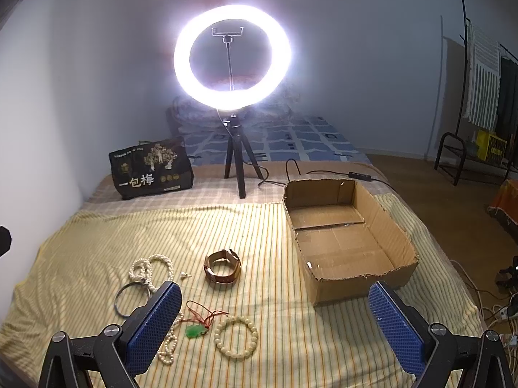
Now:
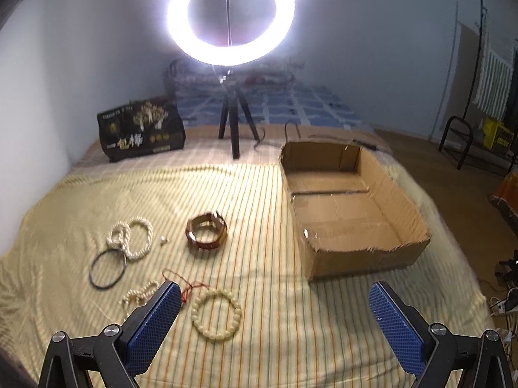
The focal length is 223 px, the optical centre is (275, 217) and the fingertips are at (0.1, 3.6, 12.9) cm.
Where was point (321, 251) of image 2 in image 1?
[323, 280]
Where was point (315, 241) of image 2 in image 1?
[317, 272]
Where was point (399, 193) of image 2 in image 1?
[391, 223]
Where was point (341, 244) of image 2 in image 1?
[341, 273]
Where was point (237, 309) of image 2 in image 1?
[254, 332]
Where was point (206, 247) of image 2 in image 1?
[223, 281]
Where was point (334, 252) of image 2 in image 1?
[334, 281]
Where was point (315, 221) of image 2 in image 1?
[317, 254]
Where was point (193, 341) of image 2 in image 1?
[217, 360]
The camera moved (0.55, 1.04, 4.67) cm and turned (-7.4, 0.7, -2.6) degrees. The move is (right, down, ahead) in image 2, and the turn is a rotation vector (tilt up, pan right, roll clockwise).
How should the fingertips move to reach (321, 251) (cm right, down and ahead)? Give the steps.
Match in image 1: (323, 280)
Lens distortion: small
Corrected for the turn = (323, 280) rotated by (7.4, -0.7, 2.6) degrees = (317, 252)
Shift in x = 317 - 321 = -4 px, too small to triangulate
Estimated depth ~ 21.1 cm
Right of the camera = (x - centre x) * depth / focal length = (321 - 275) * 21.1 / 223 = 4.4 cm
Down from the camera = (y - centre y) * depth / focal length = (251 - 217) * 21.1 / 223 = 3.2 cm
Offset = (right, down, depth) - fingertips = (4.4, 3.2, 21.1) - (0.1, 3.6, 12.9) = (4.3, -0.4, 8.2) cm
Would closing now pinch that exact spot? no
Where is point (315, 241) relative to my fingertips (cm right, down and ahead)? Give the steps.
Match in image 1: (317, 272)
Lens distortion: small
Corrected for the turn = (317, 272) rotated by (7.4, -0.7, 2.6) degrees = (311, 244)
Shift in x = 311 - 315 = -4 px, too small to triangulate
Estimated depth ~ 29.5 cm
Right of the camera = (x - centre x) * depth / focal length = (315 - 275) * 29.5 / 223 = 5.3 cm
Down from the camera = (y - centre y) * depth / focal length = (241 - 217) * 29.5 / 223 = 3.2 cm
Offset = (right, down, depth) - fingertips = (5.3, 3.2, 29.5) - (0.1, 3.6, 12.9) = (5.2, -0.4, 16.6) cm
Would closing now pinch that exact spot? no
